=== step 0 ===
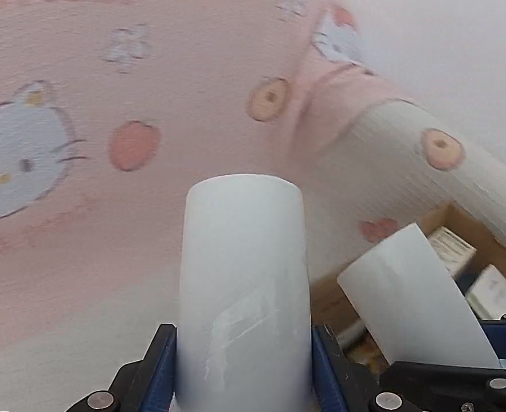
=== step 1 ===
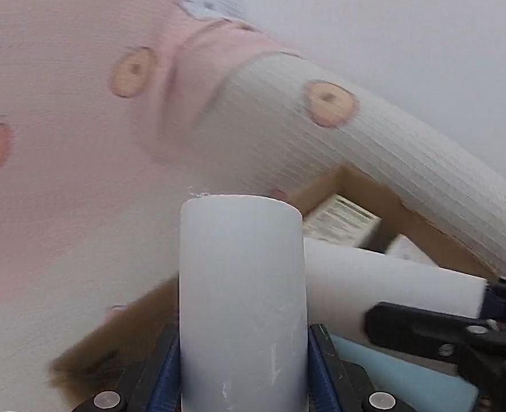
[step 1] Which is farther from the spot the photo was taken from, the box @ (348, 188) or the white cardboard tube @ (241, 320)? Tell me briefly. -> Looks like the box.
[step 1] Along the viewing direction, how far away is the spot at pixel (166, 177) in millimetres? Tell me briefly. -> 547 millimetres, roughly.
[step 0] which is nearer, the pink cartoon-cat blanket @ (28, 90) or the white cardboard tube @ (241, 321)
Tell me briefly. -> The white cardboard tube, by the look of it.
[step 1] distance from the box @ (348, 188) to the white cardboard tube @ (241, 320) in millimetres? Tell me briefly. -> It comes to 273 millimetres.
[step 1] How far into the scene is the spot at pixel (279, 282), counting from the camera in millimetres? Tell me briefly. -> It's about 104 millimetres away.
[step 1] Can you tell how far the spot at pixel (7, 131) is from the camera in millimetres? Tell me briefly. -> 346 millimetres, roughly.
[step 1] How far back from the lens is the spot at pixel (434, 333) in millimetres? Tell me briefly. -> I'd estimate 108 millimetres.
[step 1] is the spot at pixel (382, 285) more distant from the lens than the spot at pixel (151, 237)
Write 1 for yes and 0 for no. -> 0
